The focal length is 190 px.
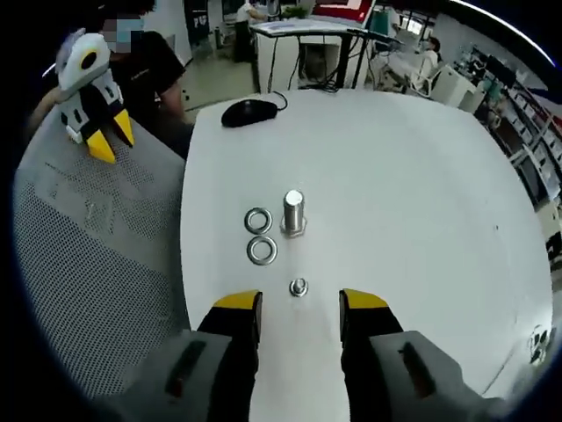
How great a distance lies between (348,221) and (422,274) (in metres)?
0.132

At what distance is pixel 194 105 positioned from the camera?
5.846ft

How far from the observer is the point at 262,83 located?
5.328 feet

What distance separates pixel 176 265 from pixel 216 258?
8.1 centimetres

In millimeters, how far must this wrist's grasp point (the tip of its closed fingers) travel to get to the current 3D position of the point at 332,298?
80

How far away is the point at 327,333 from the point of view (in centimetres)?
16.8

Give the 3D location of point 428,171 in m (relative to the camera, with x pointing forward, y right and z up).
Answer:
(0.277, 0.266, 0.075)

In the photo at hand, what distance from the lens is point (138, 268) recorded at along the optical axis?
16.7 centimetres

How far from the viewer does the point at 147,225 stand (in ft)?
0.661

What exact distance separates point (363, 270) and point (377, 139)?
24.9 centimetres

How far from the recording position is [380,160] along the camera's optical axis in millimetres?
284

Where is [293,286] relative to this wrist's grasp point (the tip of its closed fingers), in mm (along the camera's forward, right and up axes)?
(66, -7, -28)

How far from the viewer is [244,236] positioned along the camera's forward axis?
0.736ft

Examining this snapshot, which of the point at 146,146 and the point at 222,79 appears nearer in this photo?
the point at 146,146

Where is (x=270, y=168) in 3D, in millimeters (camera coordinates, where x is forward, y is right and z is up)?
(274, -30, 65)

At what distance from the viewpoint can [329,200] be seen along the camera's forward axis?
247mm

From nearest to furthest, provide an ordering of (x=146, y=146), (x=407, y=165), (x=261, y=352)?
(x=261, y=352), (x=146, y=146), (x=407, y=165)

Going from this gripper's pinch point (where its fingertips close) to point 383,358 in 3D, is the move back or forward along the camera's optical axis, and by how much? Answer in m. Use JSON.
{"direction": "back", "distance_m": 0.089}

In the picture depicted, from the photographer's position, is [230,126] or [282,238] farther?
[230,126]

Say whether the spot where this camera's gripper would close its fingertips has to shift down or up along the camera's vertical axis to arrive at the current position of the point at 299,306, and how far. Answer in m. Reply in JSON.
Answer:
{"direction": "down", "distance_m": 0.049}

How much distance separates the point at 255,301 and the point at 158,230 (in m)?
0.215

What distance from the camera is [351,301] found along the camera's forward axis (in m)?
0.082

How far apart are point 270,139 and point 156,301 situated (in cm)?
31.0

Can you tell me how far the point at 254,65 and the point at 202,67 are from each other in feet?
3.484

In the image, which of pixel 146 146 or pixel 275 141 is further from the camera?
pixel 275 141

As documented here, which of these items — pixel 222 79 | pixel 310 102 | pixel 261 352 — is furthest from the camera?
pixel 222 79

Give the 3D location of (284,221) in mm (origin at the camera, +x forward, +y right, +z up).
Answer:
(223, -7, -12)
